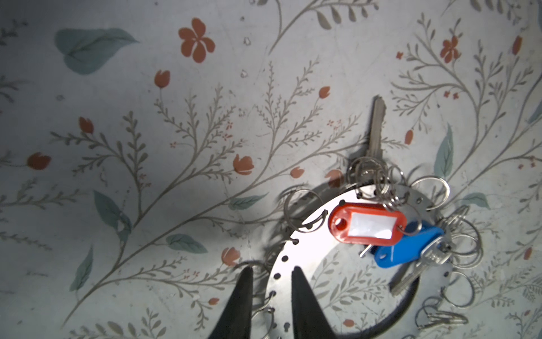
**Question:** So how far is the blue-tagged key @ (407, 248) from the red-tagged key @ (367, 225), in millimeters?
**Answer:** ~38 mm

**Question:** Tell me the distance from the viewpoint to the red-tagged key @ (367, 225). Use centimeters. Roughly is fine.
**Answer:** ~11 cm

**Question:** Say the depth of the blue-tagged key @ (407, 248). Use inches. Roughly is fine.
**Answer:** ~5 in

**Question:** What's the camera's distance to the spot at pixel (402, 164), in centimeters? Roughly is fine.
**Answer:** ~12 cm

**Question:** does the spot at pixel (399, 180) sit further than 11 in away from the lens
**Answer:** No

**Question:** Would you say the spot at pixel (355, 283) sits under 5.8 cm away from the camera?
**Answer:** No

